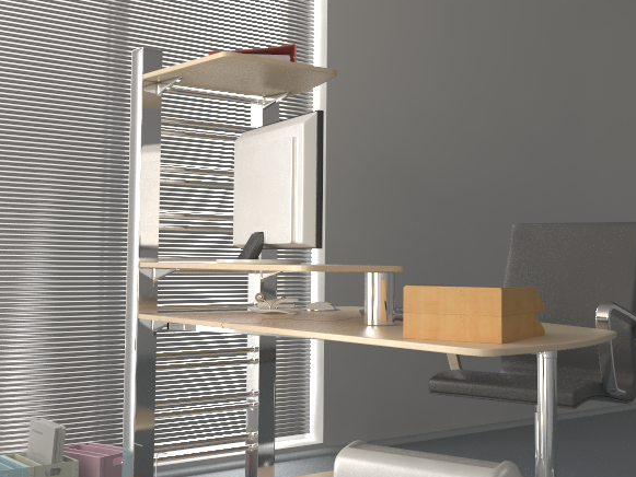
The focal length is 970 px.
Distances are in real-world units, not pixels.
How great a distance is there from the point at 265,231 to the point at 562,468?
224 cm

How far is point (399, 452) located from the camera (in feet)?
7.92

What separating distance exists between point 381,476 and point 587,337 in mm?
586

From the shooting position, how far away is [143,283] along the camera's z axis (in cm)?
301

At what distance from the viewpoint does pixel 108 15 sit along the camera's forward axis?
3.96m

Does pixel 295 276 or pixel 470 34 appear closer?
pixel 295 276

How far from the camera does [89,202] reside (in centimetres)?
390

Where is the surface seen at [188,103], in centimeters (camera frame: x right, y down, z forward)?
(-56, -59, 420)

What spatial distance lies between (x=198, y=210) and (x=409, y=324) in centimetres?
222

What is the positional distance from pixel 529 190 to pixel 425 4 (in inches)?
49.7

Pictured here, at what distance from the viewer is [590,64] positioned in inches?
235

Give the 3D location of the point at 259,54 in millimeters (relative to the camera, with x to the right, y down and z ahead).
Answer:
(-177, -563, 2935)

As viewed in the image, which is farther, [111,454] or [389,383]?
[389,383]

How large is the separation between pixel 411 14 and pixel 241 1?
1028mm

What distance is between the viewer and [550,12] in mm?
5722

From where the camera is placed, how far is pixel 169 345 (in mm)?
4131

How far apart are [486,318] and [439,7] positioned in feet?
11.1

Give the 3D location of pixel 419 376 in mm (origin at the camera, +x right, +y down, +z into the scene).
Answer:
(517, 703, 4990)

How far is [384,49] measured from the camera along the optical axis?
486cm

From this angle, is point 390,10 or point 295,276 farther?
point 390,10

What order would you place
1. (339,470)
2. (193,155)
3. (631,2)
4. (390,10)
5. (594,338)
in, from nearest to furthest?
1. (594,338)
2. (339,470)
3. (193,155)
4. (390,10)
5. (631,2)

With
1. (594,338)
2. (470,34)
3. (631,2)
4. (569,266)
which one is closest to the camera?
(594,338)

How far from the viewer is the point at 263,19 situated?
4.46 meters
